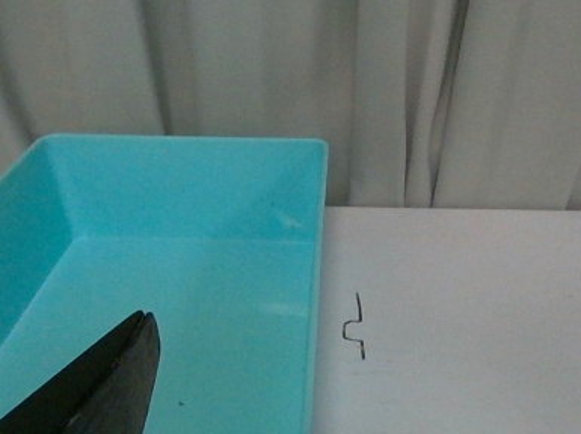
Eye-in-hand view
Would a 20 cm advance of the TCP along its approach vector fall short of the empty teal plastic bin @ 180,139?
yes
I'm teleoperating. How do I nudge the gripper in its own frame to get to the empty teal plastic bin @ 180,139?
left by 14.0 cm, down by 14.6 cm and forward by 38.1 cm
